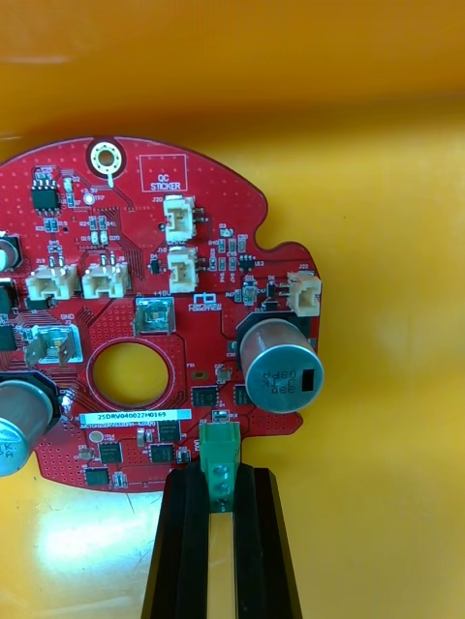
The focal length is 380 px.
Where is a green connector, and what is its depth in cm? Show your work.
Pixel: (218, 454)
Edges: (219, 423), (219, 512)
Span in the image = 512 - 423 = 89 px
Actual span: about 2.1 cm
Depth = focal length * actual span / span in the image = 380 * 2.1 / 89 = 9.0 cm
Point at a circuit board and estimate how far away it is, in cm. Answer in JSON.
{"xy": [146, 320], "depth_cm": 8.8}
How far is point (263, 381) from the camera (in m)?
0.081
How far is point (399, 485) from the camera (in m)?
0.113
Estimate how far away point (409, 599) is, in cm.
12.1
